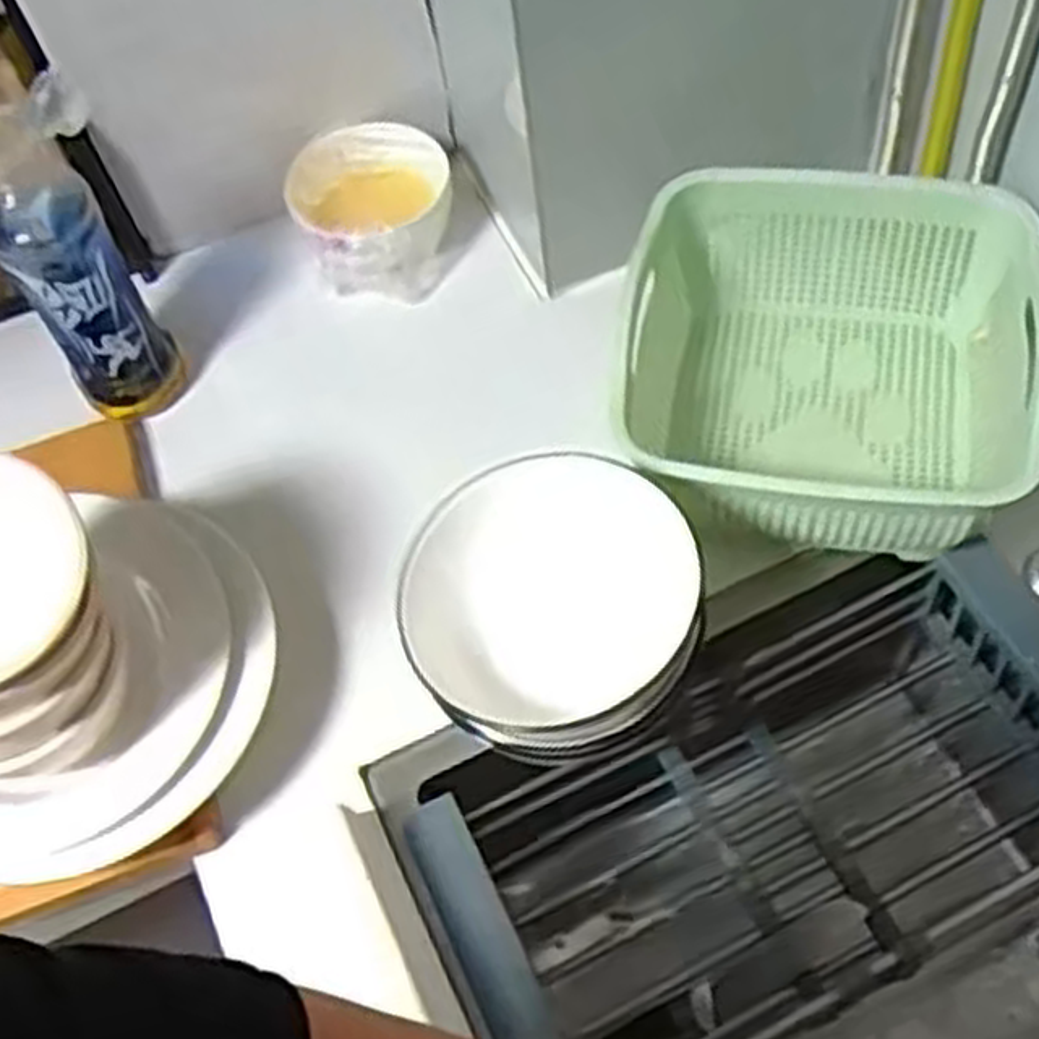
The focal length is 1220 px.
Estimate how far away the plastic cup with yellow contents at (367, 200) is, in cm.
86.7
